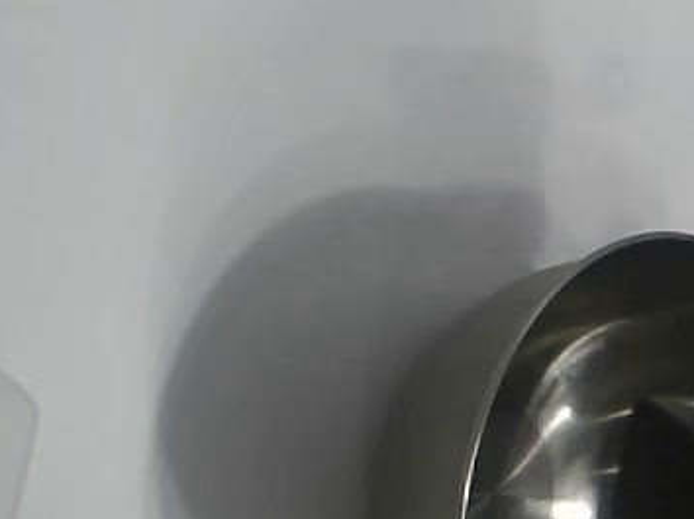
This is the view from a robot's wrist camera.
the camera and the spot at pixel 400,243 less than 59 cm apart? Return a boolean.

true

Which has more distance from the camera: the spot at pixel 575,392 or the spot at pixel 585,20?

the spot at pixel 585,20

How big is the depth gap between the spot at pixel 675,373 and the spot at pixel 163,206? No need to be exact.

7 cm

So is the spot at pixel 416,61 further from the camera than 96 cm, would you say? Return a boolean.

false

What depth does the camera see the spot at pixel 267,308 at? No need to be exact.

37 cm

